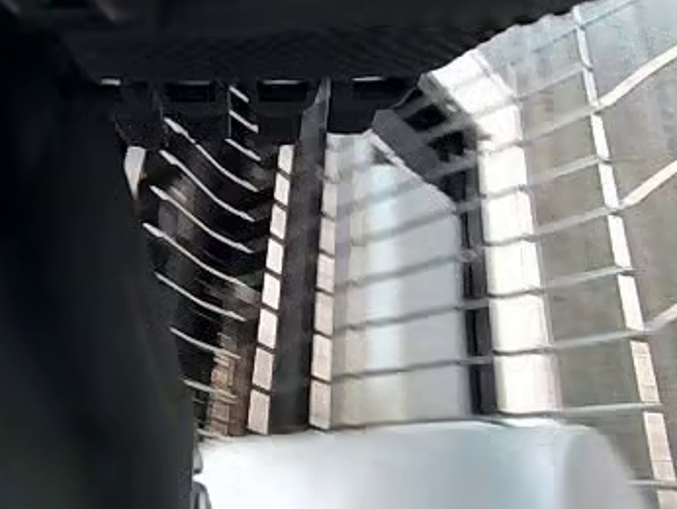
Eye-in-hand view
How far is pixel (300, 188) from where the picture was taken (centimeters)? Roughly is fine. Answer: It's 37 cm away.
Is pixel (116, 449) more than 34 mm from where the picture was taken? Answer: Yes
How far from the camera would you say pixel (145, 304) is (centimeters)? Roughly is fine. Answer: Pixel (145, 304) sits about 6 cm away.
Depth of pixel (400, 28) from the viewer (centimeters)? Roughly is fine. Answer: Somewhere near 7 cm.
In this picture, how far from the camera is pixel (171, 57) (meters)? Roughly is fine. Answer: About 0.07 m.
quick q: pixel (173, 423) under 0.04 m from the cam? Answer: No
